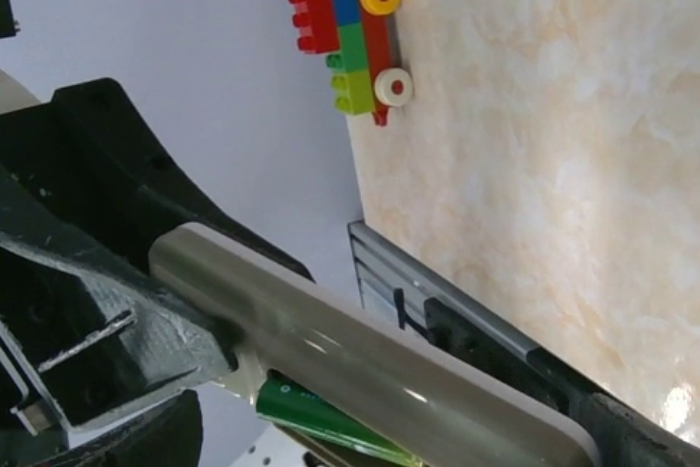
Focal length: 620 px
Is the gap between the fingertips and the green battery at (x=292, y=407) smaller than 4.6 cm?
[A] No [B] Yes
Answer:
B
